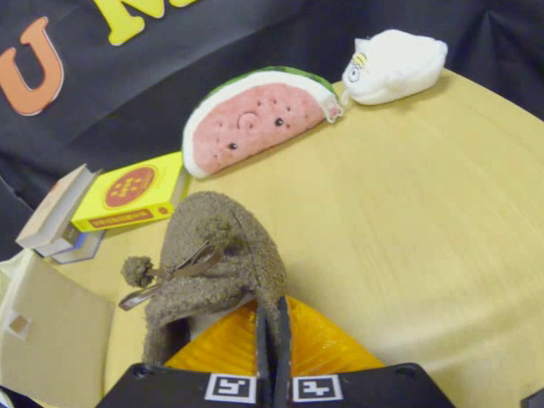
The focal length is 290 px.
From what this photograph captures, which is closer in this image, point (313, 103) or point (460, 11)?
point (313, 103)

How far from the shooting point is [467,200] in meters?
0.247

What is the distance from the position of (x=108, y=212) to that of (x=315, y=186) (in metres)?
0.391

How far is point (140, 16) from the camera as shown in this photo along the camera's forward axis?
0.532 meters

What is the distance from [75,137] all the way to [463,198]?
1.002m

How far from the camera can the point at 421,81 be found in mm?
381

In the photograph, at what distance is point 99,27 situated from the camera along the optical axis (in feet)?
1.740

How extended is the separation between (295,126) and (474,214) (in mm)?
332

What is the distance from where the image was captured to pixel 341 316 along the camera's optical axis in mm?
232

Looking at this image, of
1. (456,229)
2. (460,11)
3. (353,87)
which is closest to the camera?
(456,229)

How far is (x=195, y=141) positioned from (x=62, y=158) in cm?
67.1

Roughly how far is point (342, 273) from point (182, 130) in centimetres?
68.5

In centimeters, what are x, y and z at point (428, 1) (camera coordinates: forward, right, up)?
(51.9, 44.4, 64.1)

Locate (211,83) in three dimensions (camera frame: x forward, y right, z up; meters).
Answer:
(0.691, -0.166, 0.359)

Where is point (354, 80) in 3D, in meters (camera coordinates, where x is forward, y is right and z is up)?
(0.442, 0.142, 0.242)

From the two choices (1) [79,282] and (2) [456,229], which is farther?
(1) [79,282]

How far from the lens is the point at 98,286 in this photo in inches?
17.12

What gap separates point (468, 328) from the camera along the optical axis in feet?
0.536

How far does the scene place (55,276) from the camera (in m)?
0.305

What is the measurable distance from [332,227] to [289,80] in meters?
0.287

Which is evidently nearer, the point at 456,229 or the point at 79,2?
the point at 456,229

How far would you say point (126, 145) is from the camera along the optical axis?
795 mm

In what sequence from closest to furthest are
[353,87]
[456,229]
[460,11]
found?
1. [456,229]
2. [353,87]
3. [460,11]
